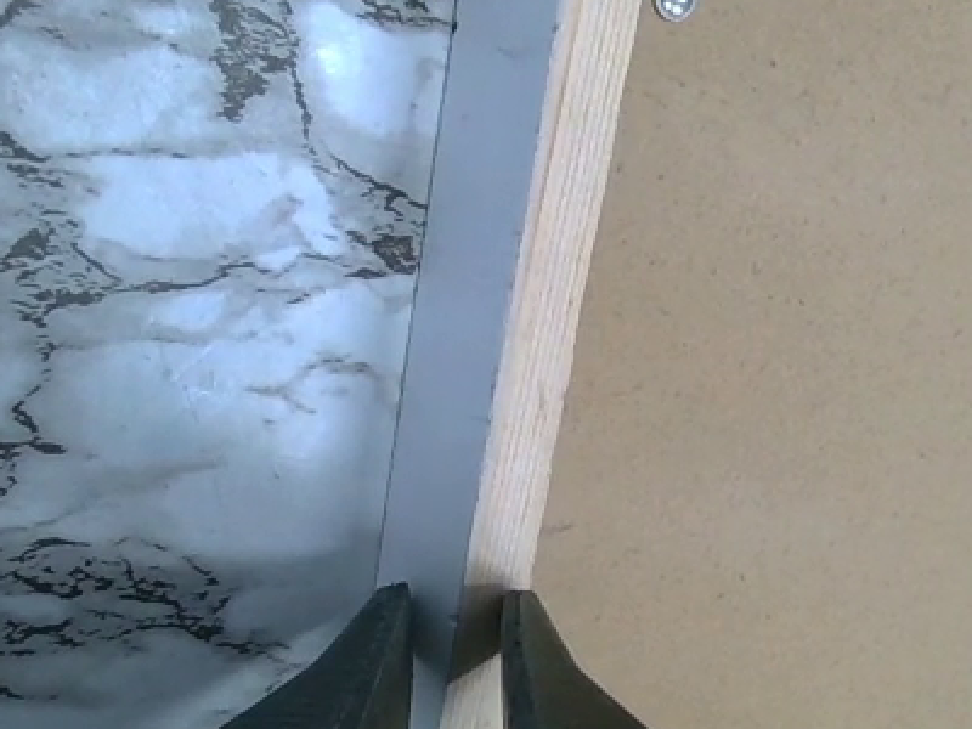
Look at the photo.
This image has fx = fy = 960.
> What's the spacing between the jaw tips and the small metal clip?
About 0.101 metres.
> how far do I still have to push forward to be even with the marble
The marble is 0.013 metres ahead.
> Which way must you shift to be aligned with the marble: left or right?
Going by the photo, left.
